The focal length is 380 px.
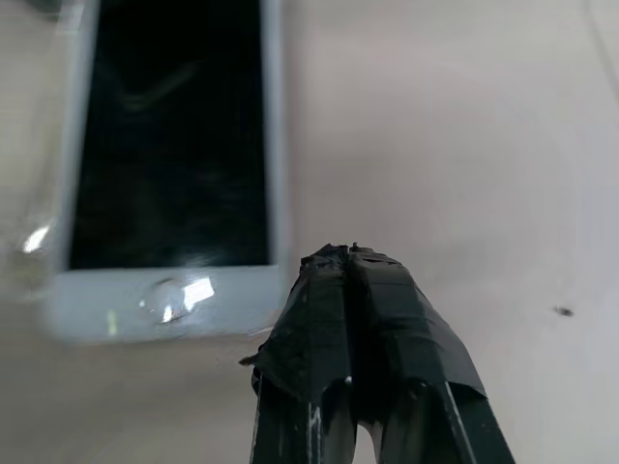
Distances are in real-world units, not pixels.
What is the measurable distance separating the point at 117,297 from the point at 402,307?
7.3 centimetres

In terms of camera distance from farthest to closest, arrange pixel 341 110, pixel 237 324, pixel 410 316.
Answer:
pixel 341 110 > pixel 237 324 > pixel 410 316

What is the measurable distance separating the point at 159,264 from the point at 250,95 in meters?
0.057

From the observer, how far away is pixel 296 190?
120 mm

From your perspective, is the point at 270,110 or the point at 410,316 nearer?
the point at 410,316

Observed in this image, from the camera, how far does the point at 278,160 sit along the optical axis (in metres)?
0.116

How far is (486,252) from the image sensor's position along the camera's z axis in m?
0.131

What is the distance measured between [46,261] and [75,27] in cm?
7.2

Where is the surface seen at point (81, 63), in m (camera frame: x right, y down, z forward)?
(-0.065, -0.049, 0.110)

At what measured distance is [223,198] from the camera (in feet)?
0.356

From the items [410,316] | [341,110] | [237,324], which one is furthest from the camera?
[341,110]

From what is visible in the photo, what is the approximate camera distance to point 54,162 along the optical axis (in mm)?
108

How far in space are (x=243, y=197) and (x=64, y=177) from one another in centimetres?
4.8

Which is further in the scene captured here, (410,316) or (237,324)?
(237,324)

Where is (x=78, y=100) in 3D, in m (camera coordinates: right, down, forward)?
(-0.064, -0.037, 0.106)

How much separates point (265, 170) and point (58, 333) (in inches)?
2.71

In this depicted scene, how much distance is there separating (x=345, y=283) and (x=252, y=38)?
0.090m

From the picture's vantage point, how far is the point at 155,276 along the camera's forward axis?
0.101 meters

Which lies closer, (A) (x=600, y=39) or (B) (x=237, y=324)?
(B) (x=237, y=324)

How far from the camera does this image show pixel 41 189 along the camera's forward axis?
10.6 centimetres

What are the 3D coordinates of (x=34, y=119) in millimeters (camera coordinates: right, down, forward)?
(-78, -32, 108)

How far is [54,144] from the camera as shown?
10.9cm

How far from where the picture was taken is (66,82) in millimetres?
112
